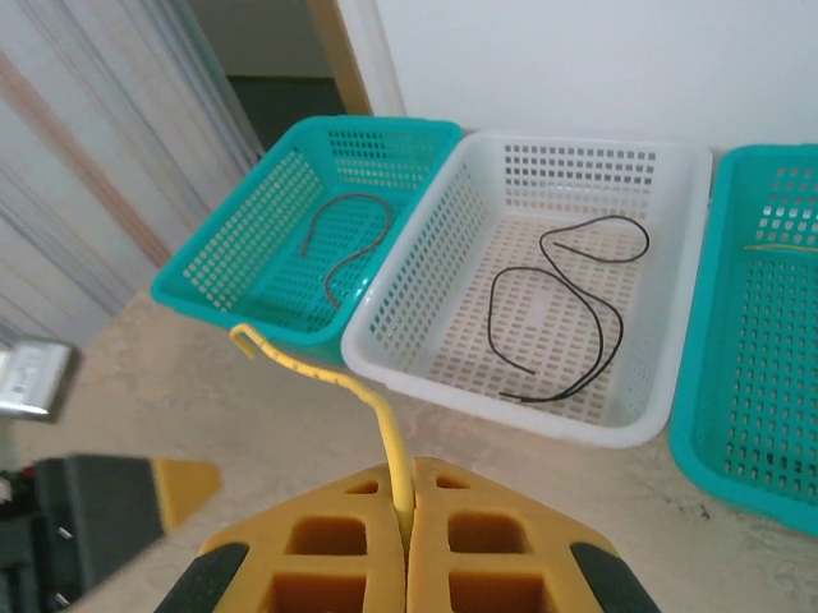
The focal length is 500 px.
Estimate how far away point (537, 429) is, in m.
0.356
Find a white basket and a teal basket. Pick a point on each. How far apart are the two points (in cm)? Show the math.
White basket: at (506, 188), depth: about 62.5 cm
Teal basket: at (745, 409), depth: about 42.1 cm
Offset across the image: about 28.3 cm
Depth offset = 62.5 - 42.1 = 20.4 cm
Total distance = sqrt(offset across the image^2 + depth offset^2) = sqrt(28.3^2 + 20.4^2) = 34.9 cm
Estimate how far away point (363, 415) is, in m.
0.516
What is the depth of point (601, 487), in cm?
41.7
